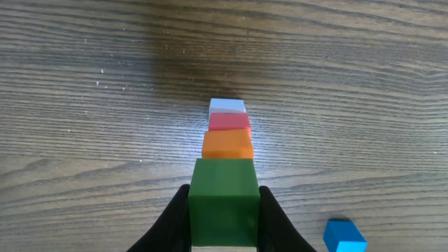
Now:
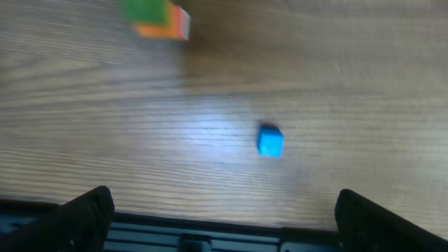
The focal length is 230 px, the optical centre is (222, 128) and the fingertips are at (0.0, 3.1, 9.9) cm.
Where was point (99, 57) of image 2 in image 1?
[123, 155]
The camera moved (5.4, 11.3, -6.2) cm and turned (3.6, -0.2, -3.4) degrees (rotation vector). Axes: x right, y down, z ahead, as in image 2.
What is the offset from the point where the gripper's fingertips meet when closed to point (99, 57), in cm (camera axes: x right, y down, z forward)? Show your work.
In image 1: (123, 155)
Lens distortion: small
Corrected for the turn = (123, 155) rotated by (-3.6, 0.2, 3.4) degrees = (121, 164)
Parallax in y = 164 - 57 = 107 px
Pixels from centre = 164 - 128 = 36 px
Depth = (focal length * move down - pixels from centre * move ahead) / parallax = (230 * 11.3 - 36 * (-6.2)) / 107 = (2599 - (-223.2)) / 107 = 2822.2 / 107 = 26.4 cm
Right of the camera ~ -14.3 cm
Down from the camera ~ -8.2 cm
Offset = (right, down, depth) - fingertips = (-14.3, -8.2, 26.4) - (0.0, 3.1, 9.9) = (-14.3, -11.3, 16.5) cm
Between the fingers? no
